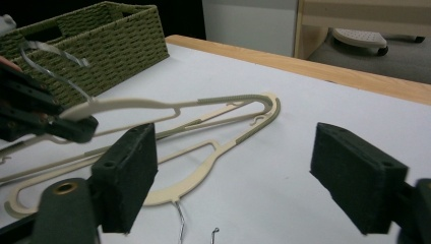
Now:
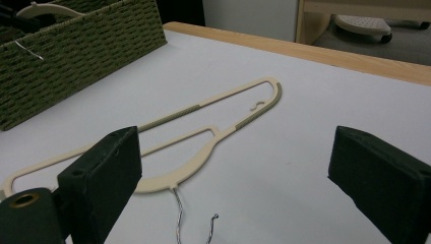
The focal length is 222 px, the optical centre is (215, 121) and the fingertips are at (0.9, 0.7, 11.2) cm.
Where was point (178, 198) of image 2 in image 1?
[180, 211]
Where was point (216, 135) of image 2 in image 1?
[216, 149]
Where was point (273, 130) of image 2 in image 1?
[272, 145]
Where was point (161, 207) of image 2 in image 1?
[163, 221]
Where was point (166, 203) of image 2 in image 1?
[168, 217]
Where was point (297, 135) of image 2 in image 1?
[295, 150]
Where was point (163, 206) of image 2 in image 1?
[165, 220]
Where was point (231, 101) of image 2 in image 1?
[231, 116]
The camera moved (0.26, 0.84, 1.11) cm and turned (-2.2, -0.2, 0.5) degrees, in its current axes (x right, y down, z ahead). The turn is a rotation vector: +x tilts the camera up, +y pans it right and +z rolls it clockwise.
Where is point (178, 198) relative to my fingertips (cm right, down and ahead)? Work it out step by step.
Match in image 1: (180, 211)
Lens distortion: small
With the camera's turn undone = (180, 211) rotated by (2.2, 0.2, -0.5) degrees = (182, 201)
Disparity in x = 182 - 178 = 4 px, too small to triangulate
Depth by eye ~ 23.3 cm
Right of the camera = (x - centre x) * depth / focal length = (178 - 215) * 23.3 / 222 = -3.9 cm
Down from the camera = (y - centre y) * depth / focal length = (198 - 121) * 23.3 / 222 = 8.1 cm
From the fingertips = (right, down, depth) - fingertips = (-3.9, 8.1, 23.3) - (0.9, 0.7, 11.2) = (-4.8, 7.4, 12.1) cm
Between the fingers? no
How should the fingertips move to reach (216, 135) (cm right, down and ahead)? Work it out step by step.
Match in image 1: (216, 149)
Lens distortion: small
With the camera's turn undone = (216, 149) rotated by (2.2, 0.2, -0.5) degrees = (217, 140)
Disparity in y = 140 - 135 = 5 px, too small to triangulate
Depth by eye ~ 29.1 cm
Right of the camera = (x - centre x) * depth / focal length = (216 - 215) * 29.1 / 222 = 0.1 cm
Down from the camera = (y - centre y) * depth / focal length = (135 - 121) * 29.1 / 222 = 1.8 cm
From the fingertips = (right, down, depth) - fingertips = (0.1, 1.8, 29.1) - (0.9, 0.7, 11.2) = (-0.8, 1.1, 17.9) cm
Between the fingers? no
